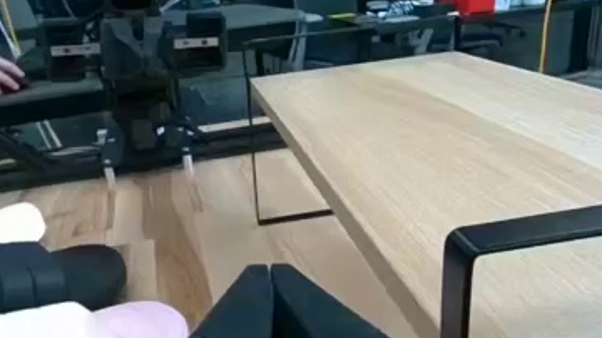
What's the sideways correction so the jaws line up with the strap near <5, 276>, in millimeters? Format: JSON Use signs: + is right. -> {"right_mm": -169}
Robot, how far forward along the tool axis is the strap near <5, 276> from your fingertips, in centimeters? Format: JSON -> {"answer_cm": 24.9}
